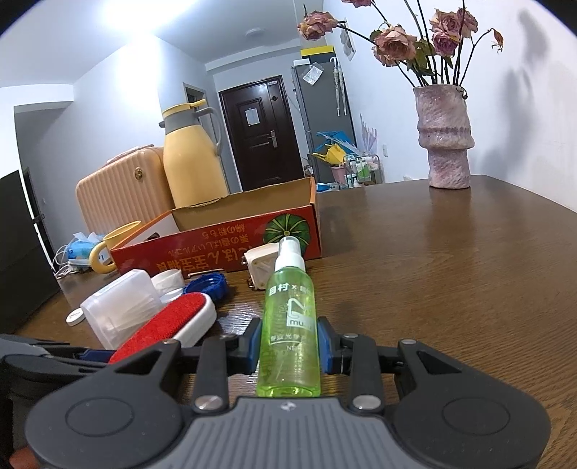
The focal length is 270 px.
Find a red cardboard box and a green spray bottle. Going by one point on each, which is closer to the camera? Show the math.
Red cardboard box: at (211, 235), depth ~ 33.3 cm
Green spray bottle: at (289, 372), depth ~ 10.9 cm
Depths: 10.9 < 33.3
Closer to the camera: green spray bottle
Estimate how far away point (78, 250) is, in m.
0.520
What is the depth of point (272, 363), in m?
0.113
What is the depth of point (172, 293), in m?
0.293
